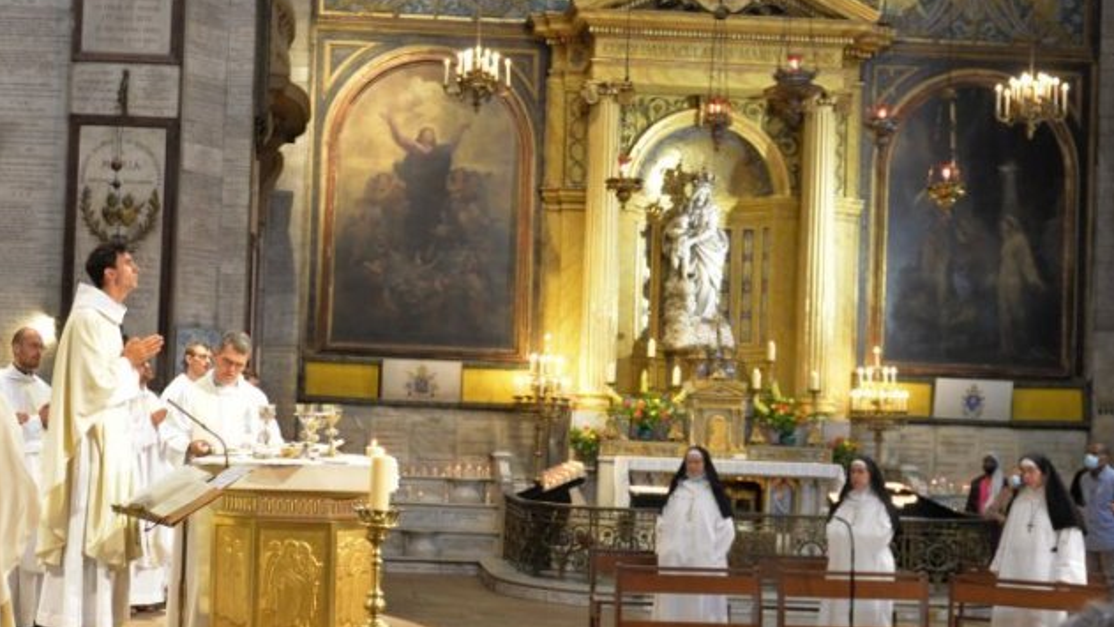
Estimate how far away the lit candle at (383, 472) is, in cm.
607.8
